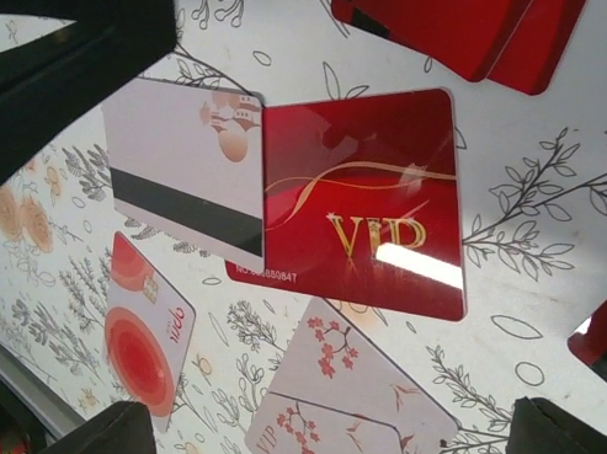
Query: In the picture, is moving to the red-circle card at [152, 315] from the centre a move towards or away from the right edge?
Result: away from
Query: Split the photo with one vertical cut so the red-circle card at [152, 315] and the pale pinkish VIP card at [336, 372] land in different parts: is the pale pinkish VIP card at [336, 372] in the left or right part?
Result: right
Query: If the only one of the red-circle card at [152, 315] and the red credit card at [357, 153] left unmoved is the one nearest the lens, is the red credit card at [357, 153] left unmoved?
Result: yes
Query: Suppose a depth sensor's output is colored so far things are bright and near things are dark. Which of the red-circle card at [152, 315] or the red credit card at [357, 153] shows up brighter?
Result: the red-circle card
